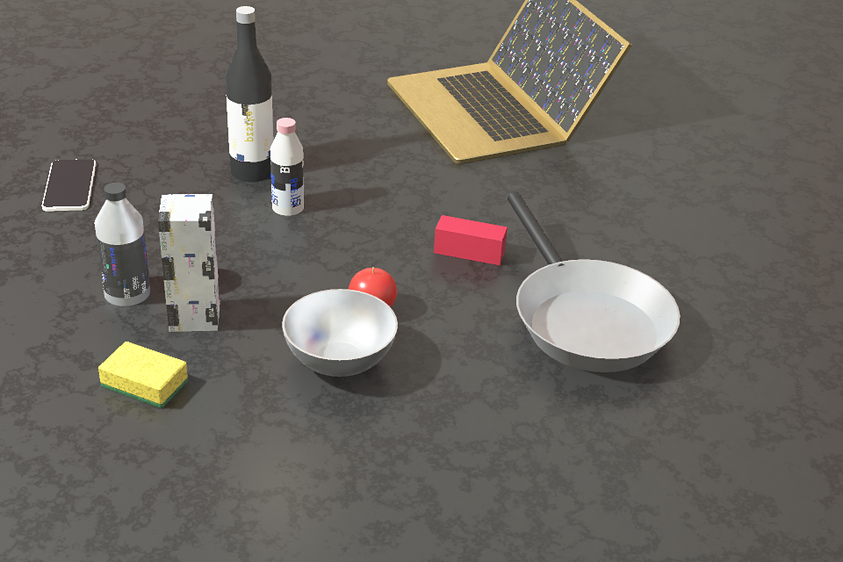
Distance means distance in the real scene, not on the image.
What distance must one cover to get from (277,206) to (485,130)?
459 millimetres

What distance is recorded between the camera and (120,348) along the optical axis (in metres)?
1.700

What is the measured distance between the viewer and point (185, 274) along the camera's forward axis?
5.680 feet

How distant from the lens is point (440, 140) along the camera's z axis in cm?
225.3

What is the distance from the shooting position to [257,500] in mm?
1530

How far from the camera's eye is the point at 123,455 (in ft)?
5.192

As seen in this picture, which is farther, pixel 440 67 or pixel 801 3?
pixel 801 3

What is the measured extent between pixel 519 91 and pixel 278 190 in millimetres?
621

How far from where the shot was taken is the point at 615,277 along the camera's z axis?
6.231 feet

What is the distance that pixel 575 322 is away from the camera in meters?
1.842

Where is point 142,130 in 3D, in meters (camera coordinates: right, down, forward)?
(-0.511, -0.276, 2.259)

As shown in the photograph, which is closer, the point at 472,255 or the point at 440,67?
the point at 472,255

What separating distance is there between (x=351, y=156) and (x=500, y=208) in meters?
0.302

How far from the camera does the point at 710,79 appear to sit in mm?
2528

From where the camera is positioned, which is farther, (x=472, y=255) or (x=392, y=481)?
(x=472, y=255)

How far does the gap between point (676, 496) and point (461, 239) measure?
0.576 meters

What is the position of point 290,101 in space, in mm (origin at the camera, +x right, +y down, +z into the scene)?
(-253, -346, 2374)
